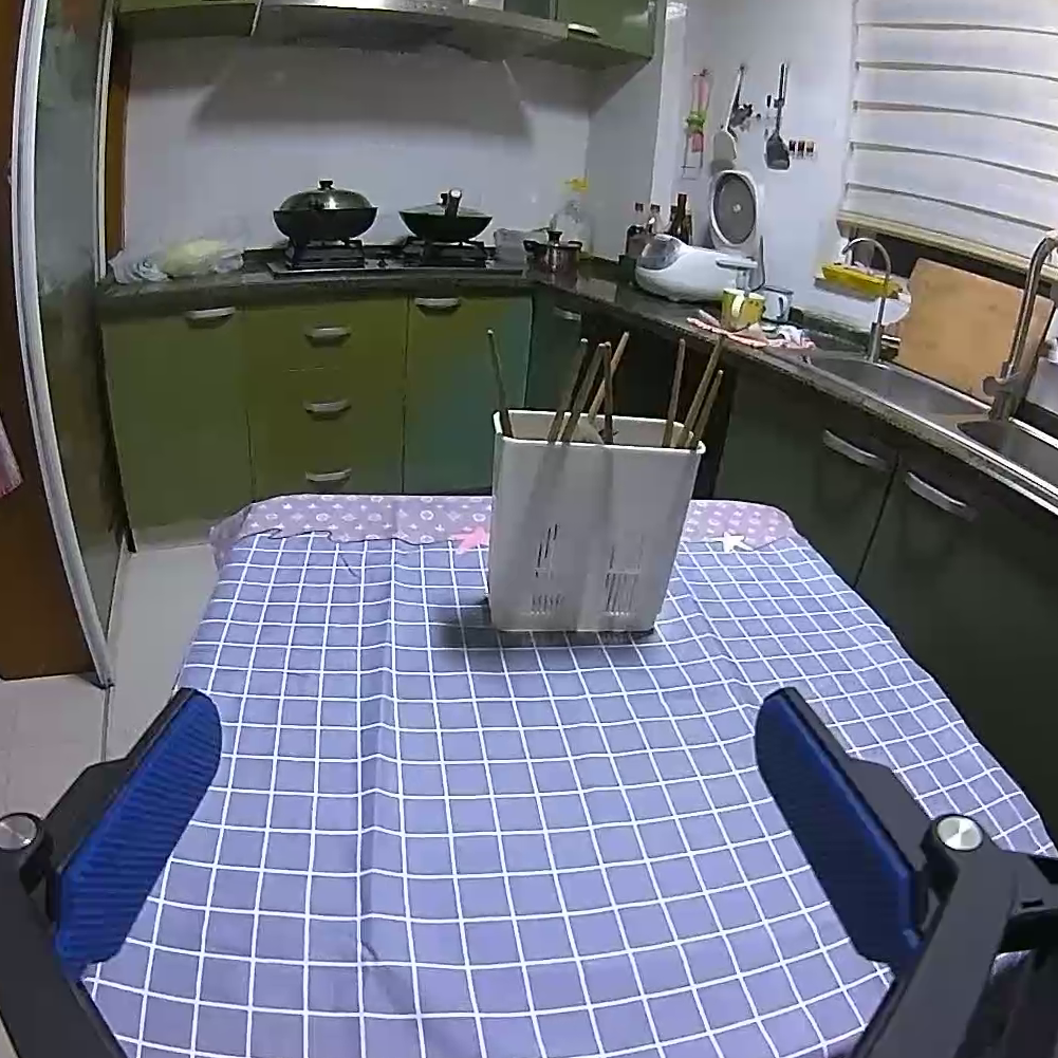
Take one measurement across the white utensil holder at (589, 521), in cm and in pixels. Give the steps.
Real span ≈ 13.9 cm
Opposite edges: (491, 519), (682, 527)
Span in the image = sqrt((682 - 491)^2 + (527 - 519)^2) = 191 px
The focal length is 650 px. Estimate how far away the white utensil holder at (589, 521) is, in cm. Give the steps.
Distance from the camera = focal length * real span / span in the image = 650 * 13.9 / 191 = 47.3 cm
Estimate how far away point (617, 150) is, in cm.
210.9
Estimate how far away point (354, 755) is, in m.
0.373
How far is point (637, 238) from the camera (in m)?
1.924
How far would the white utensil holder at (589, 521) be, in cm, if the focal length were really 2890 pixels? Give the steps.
Distance from the camera = focal length * real span / span in the image = 2890 * 13.9 / 191 = 210.3 cm
